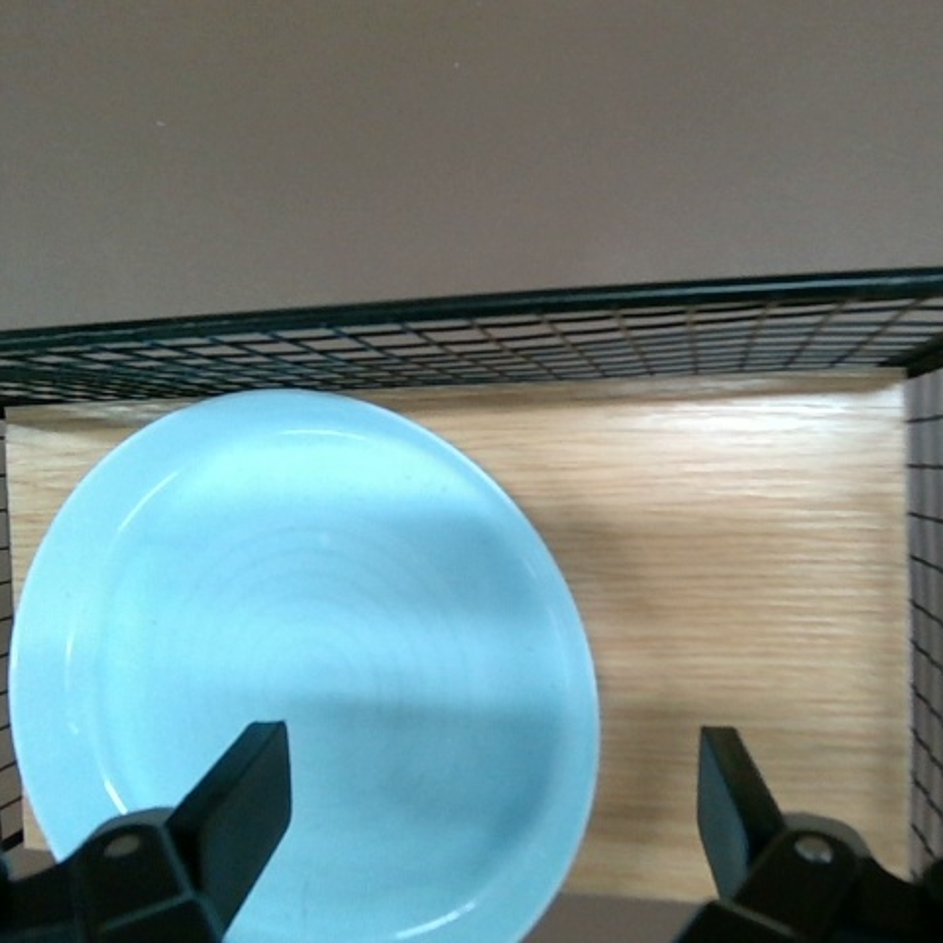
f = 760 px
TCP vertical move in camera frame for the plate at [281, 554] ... Up
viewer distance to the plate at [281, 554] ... 0.24 m
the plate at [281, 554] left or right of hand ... Left
